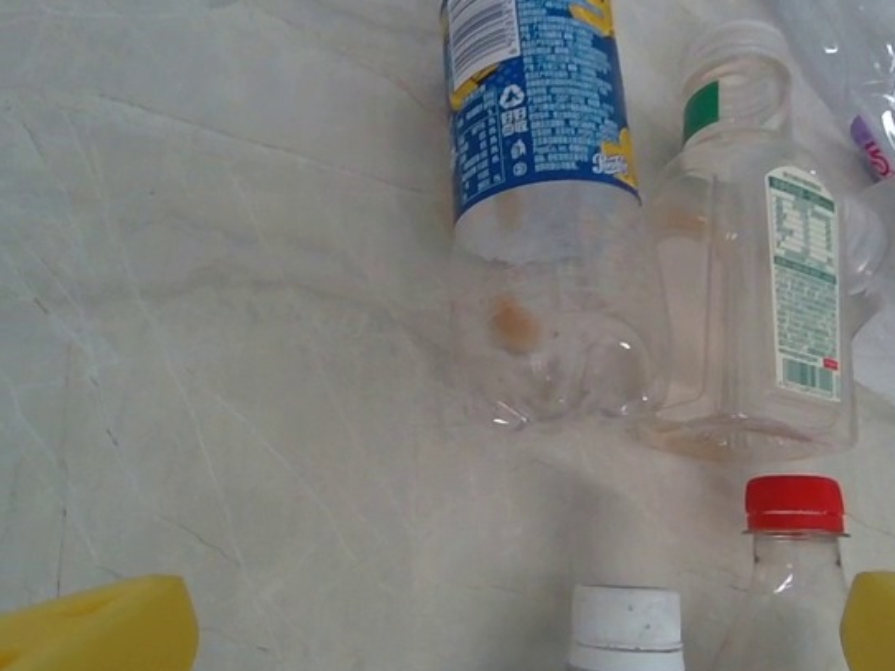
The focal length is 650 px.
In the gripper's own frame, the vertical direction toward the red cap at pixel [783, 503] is down.
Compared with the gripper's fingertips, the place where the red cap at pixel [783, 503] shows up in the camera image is higher.
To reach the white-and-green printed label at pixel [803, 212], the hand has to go right.
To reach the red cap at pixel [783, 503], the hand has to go right.
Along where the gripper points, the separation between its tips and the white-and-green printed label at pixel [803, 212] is 14 centimeters.
